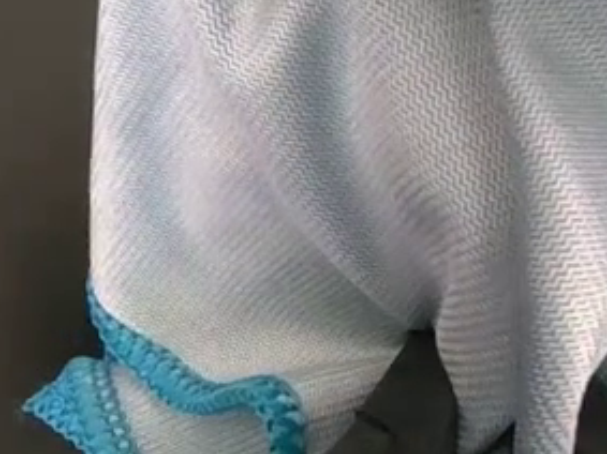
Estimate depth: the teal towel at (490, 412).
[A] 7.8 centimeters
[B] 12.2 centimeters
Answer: [A]
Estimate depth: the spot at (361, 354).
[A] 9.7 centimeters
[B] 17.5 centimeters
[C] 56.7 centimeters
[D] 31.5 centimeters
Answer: [A]
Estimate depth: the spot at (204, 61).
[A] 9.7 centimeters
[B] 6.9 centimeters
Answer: [A]
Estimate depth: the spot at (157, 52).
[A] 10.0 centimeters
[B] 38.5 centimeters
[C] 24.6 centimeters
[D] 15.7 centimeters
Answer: [A]
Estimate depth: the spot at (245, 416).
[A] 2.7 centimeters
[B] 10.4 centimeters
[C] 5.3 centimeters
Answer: [B]
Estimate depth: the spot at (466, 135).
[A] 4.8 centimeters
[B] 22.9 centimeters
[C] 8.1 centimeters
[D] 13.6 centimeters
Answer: [C]
